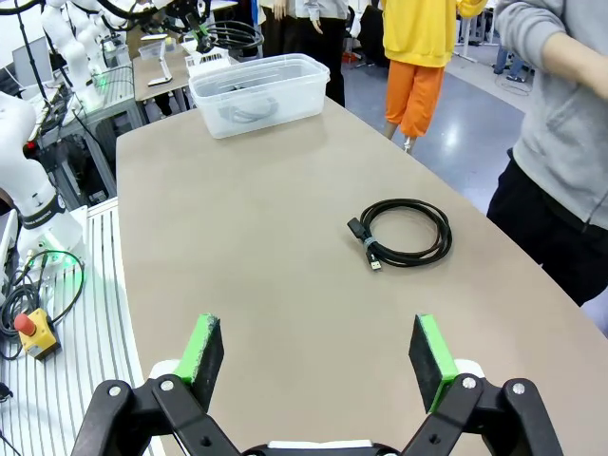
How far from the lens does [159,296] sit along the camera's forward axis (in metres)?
0.475

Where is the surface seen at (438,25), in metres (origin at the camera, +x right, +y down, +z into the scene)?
(0.621, -1.009, 1.313)

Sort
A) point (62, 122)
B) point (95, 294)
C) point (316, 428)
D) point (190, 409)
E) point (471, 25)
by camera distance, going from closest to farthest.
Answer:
point (190, 409) → point (316, 428) → point (95, 294) → point (62, 122) → point (471, 25)

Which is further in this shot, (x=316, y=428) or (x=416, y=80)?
(x=416, y=80)

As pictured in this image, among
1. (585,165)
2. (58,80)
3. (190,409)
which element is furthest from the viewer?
(58,80)

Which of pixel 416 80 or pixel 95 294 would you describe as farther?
pixel 416 80

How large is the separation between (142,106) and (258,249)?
1585mm

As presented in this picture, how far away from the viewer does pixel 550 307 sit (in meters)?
0.415

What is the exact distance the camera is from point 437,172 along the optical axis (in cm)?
213.9

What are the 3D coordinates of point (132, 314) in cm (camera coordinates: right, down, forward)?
(-25.7, 11.2, 45.4)

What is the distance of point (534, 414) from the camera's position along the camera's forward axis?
70 mm

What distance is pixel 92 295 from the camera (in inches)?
26.00

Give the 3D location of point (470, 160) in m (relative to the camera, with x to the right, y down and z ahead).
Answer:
(1.177, -0.567, 2.228)

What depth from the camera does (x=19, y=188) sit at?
22.75 inches

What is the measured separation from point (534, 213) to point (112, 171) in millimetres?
2061

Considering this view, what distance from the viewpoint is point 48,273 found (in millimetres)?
691

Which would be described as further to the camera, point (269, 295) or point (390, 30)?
point (390, 30)

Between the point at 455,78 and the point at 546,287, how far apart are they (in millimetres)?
3794

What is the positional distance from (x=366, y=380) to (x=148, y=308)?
0.321 meters

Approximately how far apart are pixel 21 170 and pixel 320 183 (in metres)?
0.667

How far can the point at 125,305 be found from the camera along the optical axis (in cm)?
64.3

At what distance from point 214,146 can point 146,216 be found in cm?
24.9

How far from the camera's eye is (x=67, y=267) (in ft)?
2.330
